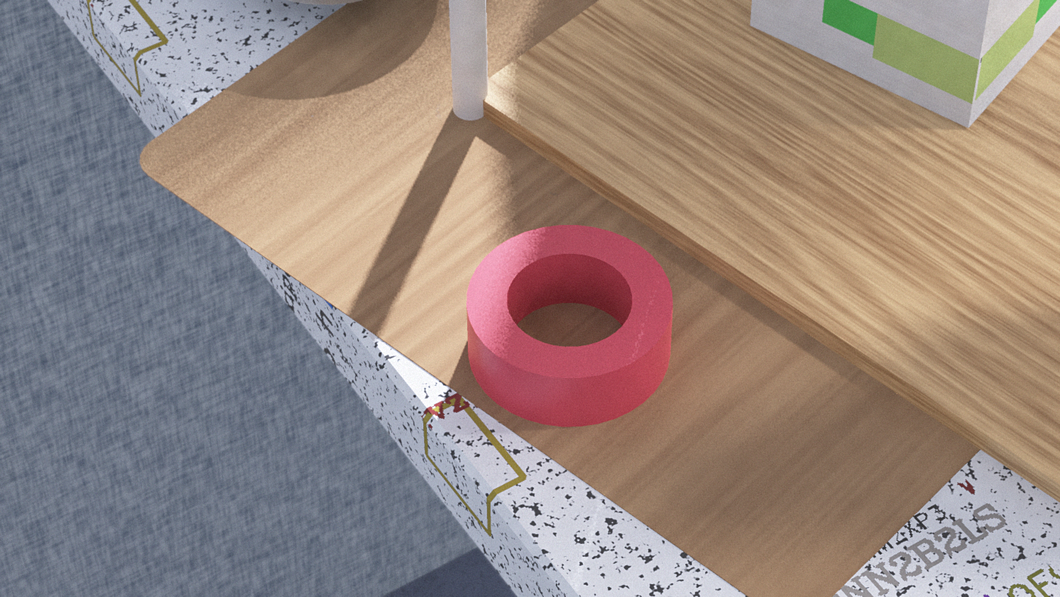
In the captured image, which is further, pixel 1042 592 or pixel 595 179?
pixel 595 179

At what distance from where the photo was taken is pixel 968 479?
0.645 metres

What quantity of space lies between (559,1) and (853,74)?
0.092 metres

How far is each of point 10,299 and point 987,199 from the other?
0.773 meters

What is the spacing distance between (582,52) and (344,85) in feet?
0.225

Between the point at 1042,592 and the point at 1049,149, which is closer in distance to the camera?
the point at 1042,592

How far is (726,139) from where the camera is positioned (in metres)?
0.717

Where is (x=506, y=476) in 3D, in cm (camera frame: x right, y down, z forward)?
(-0.6, 4.4, 64.7)

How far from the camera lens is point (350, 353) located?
2.270ft

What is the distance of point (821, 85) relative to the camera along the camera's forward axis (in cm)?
73.1

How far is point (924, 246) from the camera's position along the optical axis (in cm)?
69.0

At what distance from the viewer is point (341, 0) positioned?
746mm

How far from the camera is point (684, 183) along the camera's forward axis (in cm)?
70.6

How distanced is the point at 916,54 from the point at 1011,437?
12.3 cm

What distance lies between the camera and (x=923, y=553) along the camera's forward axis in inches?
24.81

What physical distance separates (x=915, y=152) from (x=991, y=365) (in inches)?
3.07

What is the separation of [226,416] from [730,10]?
0.826m

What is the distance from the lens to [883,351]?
0.665 metres

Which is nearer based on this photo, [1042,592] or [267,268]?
[1042,592]

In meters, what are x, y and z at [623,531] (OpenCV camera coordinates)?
(0.023, 0.057, 0.635)

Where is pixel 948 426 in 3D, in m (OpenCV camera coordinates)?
(0.106, 0.032, 0.656)
